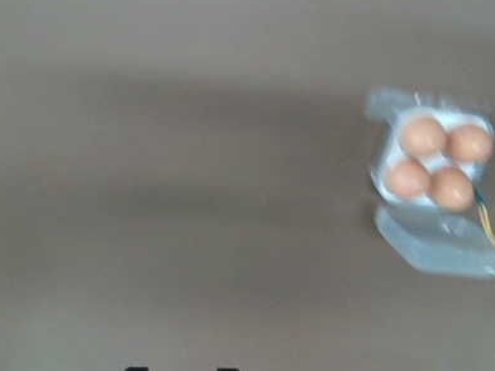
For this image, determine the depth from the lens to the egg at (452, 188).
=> Around 47.8 cm
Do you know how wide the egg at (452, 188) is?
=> Around 3.9 cm
